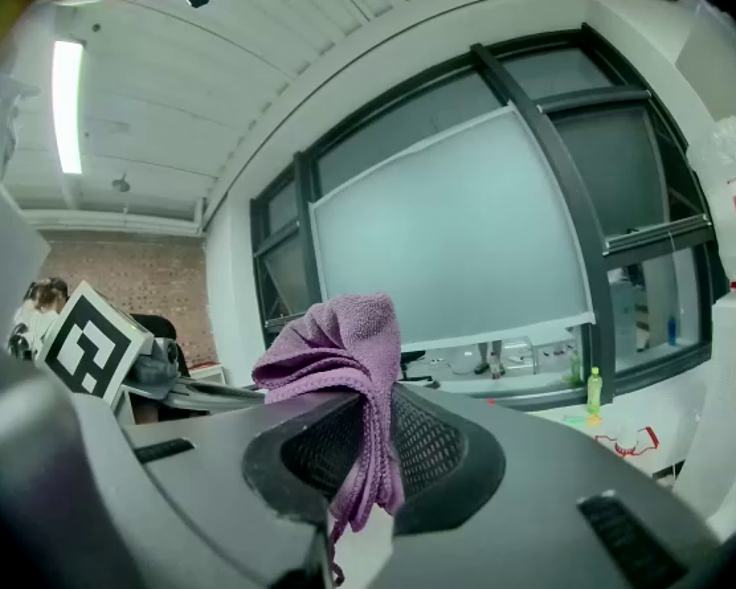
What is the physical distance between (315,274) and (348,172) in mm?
853

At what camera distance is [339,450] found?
3.17 inches

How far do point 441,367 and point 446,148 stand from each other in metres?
1.516

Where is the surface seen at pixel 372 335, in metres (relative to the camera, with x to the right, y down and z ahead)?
(0.002, 0.022, 0.105)

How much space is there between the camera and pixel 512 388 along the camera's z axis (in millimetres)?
879

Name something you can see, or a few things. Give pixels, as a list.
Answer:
- crumpled purple terry cloth [339, 342]

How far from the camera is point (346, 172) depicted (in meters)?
1.455

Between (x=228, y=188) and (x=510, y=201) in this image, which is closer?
(x=510, y=201)

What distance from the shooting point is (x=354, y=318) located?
0.105m

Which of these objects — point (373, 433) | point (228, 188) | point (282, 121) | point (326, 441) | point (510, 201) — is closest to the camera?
point (326, 441)

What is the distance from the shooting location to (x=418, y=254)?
1.127 m

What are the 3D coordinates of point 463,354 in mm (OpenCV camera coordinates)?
(695, 439, 1335)

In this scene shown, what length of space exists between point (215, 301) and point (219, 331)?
1.280 feet

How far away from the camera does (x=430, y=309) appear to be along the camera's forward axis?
1111 millimetres

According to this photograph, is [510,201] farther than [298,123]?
No

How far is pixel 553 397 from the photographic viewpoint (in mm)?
659

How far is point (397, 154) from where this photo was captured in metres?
1.129

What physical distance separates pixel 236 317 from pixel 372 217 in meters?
1.653
